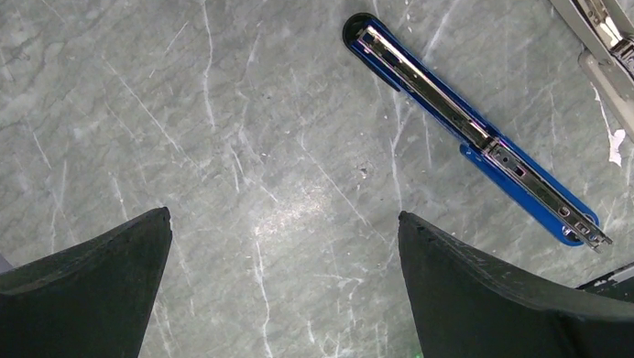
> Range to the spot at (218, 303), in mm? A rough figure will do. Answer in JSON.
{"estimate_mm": 368}
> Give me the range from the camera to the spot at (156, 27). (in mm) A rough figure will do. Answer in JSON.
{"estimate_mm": 281}
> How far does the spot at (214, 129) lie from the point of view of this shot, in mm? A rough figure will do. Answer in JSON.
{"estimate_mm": 310}
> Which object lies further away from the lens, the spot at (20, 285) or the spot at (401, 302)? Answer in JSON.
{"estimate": "spot at (401, 302)"}
